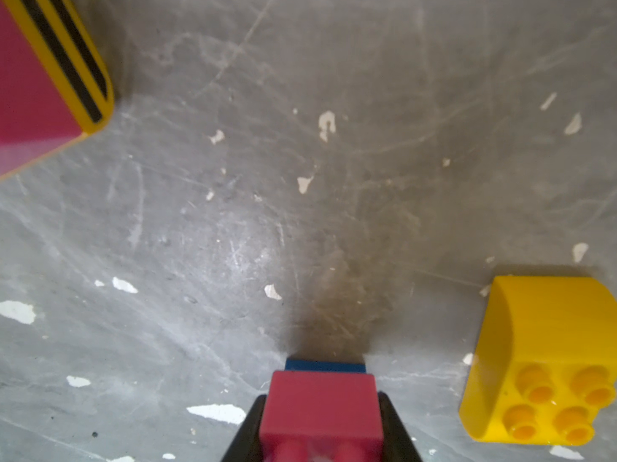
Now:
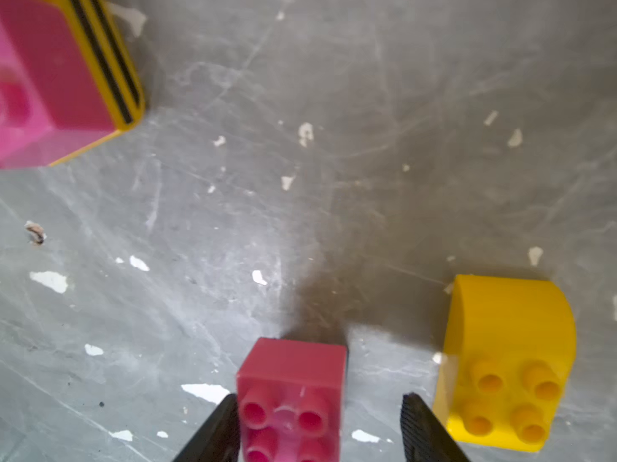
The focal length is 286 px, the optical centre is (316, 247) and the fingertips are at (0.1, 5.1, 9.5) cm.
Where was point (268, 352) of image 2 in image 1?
[293, 392]
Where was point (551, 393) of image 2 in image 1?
[602, 397]
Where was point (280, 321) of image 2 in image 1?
[298, 335]
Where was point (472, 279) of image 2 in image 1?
[513, 280]
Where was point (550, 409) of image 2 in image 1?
[596, 409]
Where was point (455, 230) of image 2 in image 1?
[497, 230]
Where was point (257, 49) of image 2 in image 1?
[262, 15]
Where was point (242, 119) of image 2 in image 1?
[245, 108]
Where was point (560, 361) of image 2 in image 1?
[611, 365]
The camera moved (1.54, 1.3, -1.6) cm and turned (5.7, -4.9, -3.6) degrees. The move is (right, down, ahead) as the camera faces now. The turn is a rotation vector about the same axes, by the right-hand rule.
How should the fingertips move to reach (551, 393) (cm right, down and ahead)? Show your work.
In image 1: (602, 397)
Lens distortion: small
Corrected for the turn = (602, 397) rotated by (-5.7, 4.9, 3.6) degrees = (665, 475)
Shift in x = 665 − 551 = 114 px
Pixels from centre = 665 − 316 = 349 px
Depth = (focal length × move right − pixels from centre × move ahead) / shift = (286 × 1.54 − 349 × (-1.6)) / 114 = (440.44 − (-558.4)) / 114 = 998.84 / 114 = 8.8 cm
Right of the camera ≈ 7.2 cm
Down from the camera ≈ 4.2 cm
Offset = (right, down, depth) − fingertips = (7.2, 4.2, 8.8) − (0.1, 5.1, 9.5) = (7.1, -0.9, -0.7) cm
If I closed now, would that point be between the fingertips? no
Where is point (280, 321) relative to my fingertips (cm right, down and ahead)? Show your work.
In image 1: (298, 335)
Lens distortion: small
Corrected for the turn = (298, 335) rotated by (-5.7, 4.9, 3.6) degrees = (316, 366)
Shift in y = 366 − 321 = 45 px
Pixels from centre = 366 − 247 = 119 px
Depth = (focal length × move down − pixels from centre × move ahead) / shift = (286 × 1.3 − 119 × (-1.6)) / 45 = (371.8 − (-190.4)) / 45 = 562.2 / 45 = 12.5 cm
Right of the camera ≈ -1.6 cm
Down from the camera ≈ 3.0 cm
Offset = (right, down, depth) − fingertips = (-1.6, 3.0, 12.5) − (0.1, 5.1, 9.5) = (-1.7, -2.1, 3.0) cm
If I closed now, would that point be between the fingertips? no
